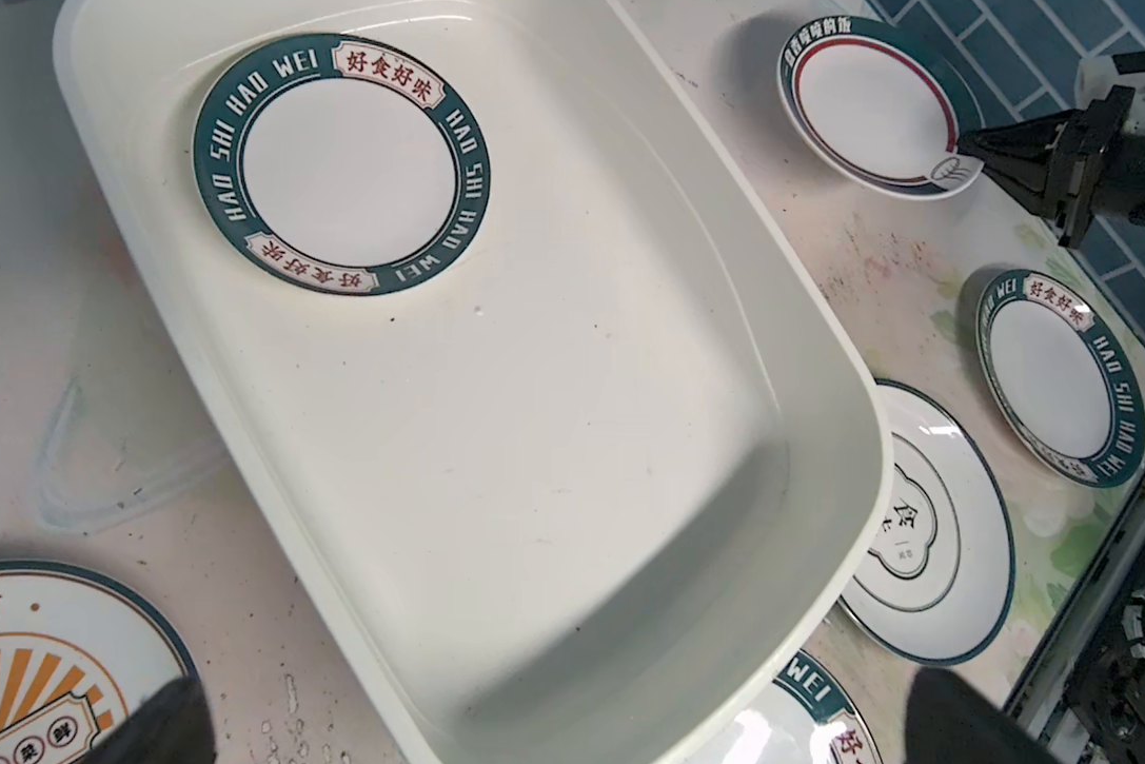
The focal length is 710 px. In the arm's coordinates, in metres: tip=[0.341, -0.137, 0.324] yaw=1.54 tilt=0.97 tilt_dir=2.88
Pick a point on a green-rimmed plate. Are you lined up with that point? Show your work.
Green-rimmed plate: at (340, 153)
Where the gripper would land if lowered vertically: (365, 689)
Error right in the picture ≈ -0.041 m
Error up in the picture ≈ 0.278 m
Picture right, in the arm's axes = (cos(yaw), sin(yaw)) = (cos(1.54), sin(1.54)) = (0.031, 1.000)
Picture up, in the arm's axes = (-sin(yaw), cos(yaw)) = (-1.000, 0.031)
Move = error right × picture right + error up × picture up = -0.041 × (0.031, 1.000) + 0.278 × (-1.000, 0.031) = (-0.279, -0.032) m
Goal = tip + move = (0.341, -0.137) + (-0.279, -0.032) = (0.062, -0.169) m
Distance to move = √((-0.279)² + (-0.032)²) = 0.281 m
Lined up (within 0.02 m)? 0.281 ≥ 0.02, so no
